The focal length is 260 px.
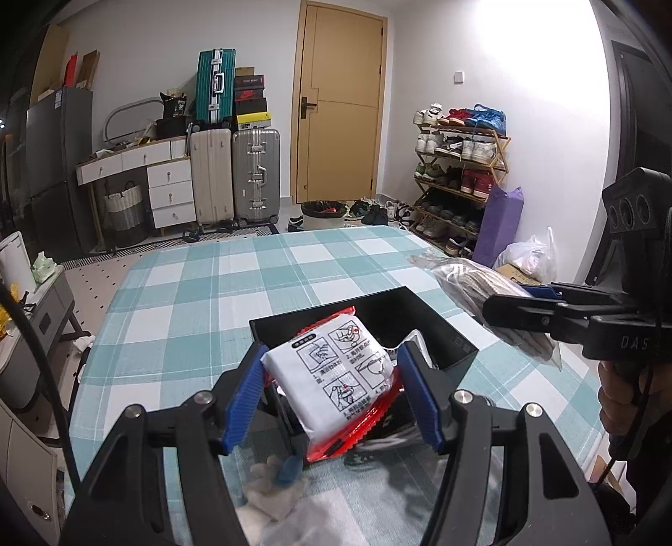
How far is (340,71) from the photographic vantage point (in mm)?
1872

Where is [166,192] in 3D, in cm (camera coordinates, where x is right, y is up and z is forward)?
(-119.4, 62.0, 148.6)

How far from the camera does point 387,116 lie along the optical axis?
7.506ft

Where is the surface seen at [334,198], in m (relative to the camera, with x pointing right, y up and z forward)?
(0.001, 0.848, 2.602)

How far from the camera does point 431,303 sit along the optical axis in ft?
1.286

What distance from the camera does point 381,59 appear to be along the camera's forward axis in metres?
1.905

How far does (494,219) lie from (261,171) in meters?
1.556

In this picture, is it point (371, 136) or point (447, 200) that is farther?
point (371, 136)

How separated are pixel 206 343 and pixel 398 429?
23.7 cm

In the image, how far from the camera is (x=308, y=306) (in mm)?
367

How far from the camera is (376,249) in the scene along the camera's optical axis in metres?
0.554

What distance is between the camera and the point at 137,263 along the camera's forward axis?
436 mm

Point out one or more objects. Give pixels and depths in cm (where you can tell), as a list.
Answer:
- shoe rack (458, 176): 149.9 cm
- black box (441, 332): 23.7 cm
- rope bag (483, 293)
- white soft toy (273, 492): 13.2 cm

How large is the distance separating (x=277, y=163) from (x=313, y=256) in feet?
4.927

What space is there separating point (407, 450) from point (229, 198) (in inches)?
74.54

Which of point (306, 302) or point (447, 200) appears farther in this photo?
point (447, 200)

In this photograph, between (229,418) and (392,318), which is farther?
(392,318)

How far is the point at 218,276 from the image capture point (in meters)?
0.417
